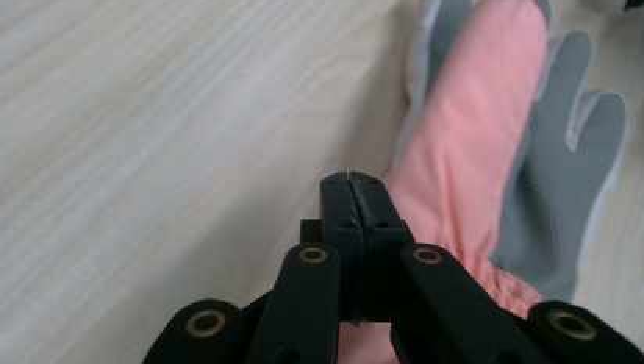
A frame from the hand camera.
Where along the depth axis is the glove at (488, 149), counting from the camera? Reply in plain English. In camera coordinates, the glove at (488, 149) has a depth of 149mm.
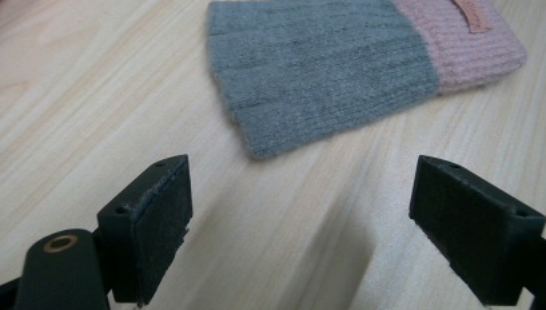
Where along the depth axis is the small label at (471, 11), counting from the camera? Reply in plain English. In camera coordinates, the small label at (471, 11) has a depth of 150mm.
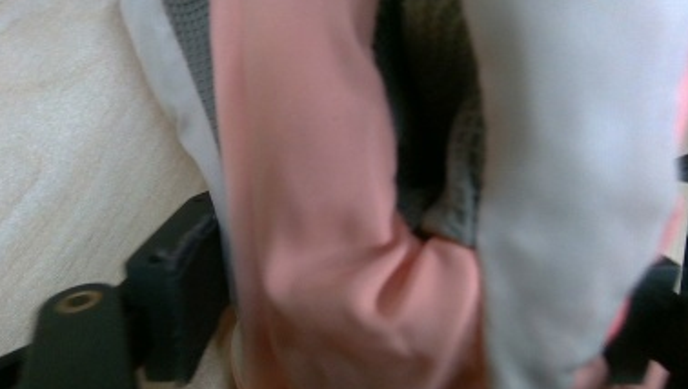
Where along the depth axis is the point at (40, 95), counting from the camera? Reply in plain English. In camera coordinates, the point at (40, 95) has a depth of 94mm.
